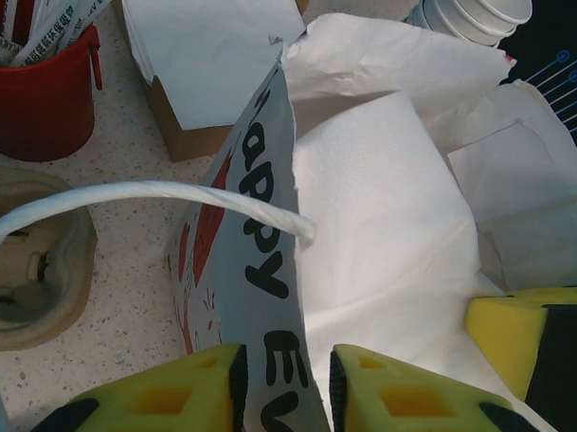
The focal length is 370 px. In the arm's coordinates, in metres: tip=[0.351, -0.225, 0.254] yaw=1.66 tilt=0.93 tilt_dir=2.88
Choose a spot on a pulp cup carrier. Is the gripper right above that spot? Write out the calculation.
Pulp cup carrier: at (27, 257)
Spot straight below the gripper: (287, 362)
Offset right in the image ≈ -0.104 m
Offset up in the image ≈ 0.070 m
Image right, in the arm's axes = (cos(yaw), sin(yaw)) = (cos(1.66), sin(1.66)) = (-0.089, 0.996)
Image up, in the arm's axes = (-sin(yaw), cos(yaw)) = (-0.996, -0.089)
Move = offset right × image right + offset up × image up = -0.104 × (-0.089, 0.996) + 0.070 × (-0.996, -0.089) = (-0.060, -0.110) m
New position = tip + move = (0.351, -0.225) + (-0.060, -0.110) = (0.291, -0.335) m
Length of the move = √((-0.060)² + (-0.110)²) = 0.125 m
Lined up (within 0.02 m)? 0.125 ≥ 0.02, so no
